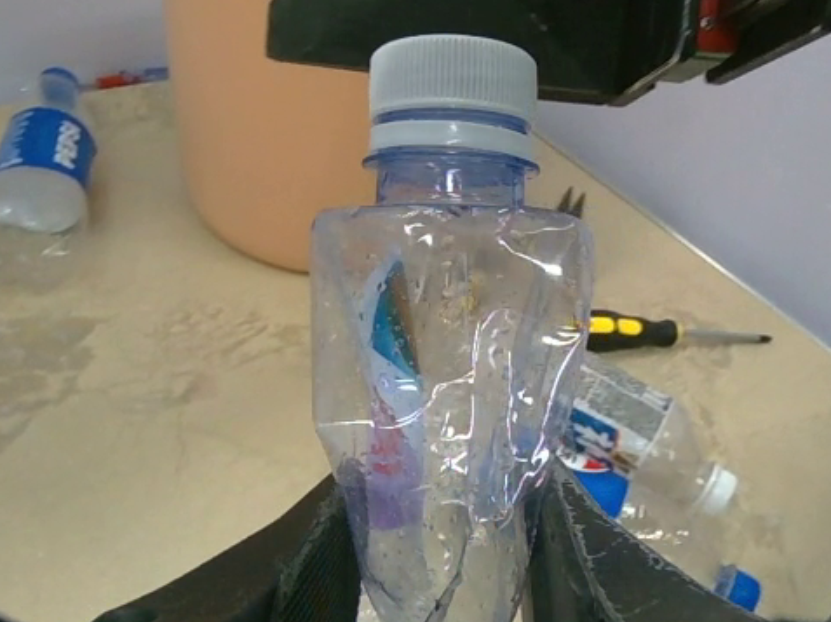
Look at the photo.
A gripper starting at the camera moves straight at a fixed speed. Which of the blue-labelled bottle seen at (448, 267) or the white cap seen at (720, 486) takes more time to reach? the white cap
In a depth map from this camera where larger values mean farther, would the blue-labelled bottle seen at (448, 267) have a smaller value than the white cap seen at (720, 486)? yes
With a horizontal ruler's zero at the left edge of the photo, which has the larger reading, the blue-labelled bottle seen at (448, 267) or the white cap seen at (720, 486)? the white cap
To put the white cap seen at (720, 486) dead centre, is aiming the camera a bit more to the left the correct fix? no
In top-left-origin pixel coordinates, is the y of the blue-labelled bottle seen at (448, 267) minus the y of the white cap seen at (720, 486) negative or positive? negative
